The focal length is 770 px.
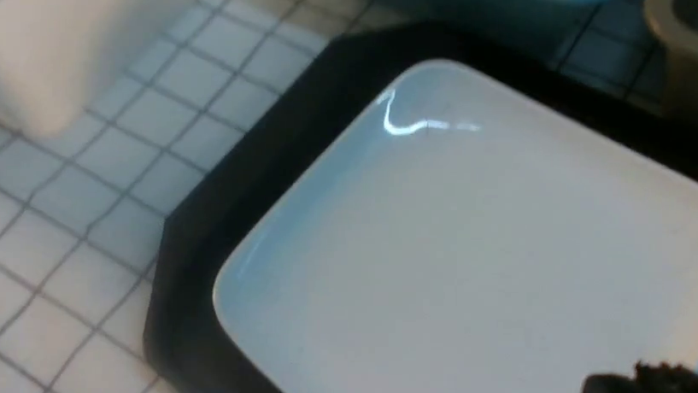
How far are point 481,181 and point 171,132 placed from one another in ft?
0.685

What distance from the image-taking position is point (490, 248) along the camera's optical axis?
1.519 ft

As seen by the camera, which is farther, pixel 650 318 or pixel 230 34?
pixel 230 34

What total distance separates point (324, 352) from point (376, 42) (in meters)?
0.217

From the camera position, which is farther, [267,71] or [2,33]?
[267,71]

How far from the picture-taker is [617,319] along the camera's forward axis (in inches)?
17.08

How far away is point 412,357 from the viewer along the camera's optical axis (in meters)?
0.426

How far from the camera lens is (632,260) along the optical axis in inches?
17.90

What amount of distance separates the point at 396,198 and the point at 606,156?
0.134 meters

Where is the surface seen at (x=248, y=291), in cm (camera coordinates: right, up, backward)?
(-5.8, -5.5, -44.4)

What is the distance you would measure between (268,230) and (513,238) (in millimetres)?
147

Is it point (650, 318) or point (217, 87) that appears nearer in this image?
point (650, 318)

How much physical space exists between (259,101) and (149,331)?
0.182 metres

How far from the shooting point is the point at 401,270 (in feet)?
1.500

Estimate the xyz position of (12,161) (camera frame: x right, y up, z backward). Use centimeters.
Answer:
(-22.3, 2.3, -51.7)

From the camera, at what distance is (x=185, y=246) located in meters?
0.444

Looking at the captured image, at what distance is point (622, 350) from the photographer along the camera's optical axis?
424mm

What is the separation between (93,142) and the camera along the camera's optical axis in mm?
523

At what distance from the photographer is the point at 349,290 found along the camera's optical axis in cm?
45.1

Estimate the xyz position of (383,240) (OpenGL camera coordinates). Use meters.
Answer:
(0.021, -0.027, -0.469)

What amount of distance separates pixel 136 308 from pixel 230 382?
78 mm
